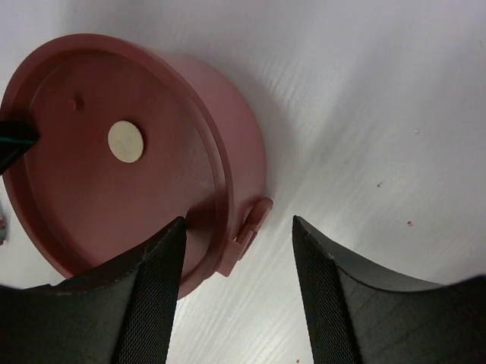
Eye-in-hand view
> Distance, please: fingertips to the red lid near (x=86, y=205). Report lengths in centimeters. Return JSON.
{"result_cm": 9.0}
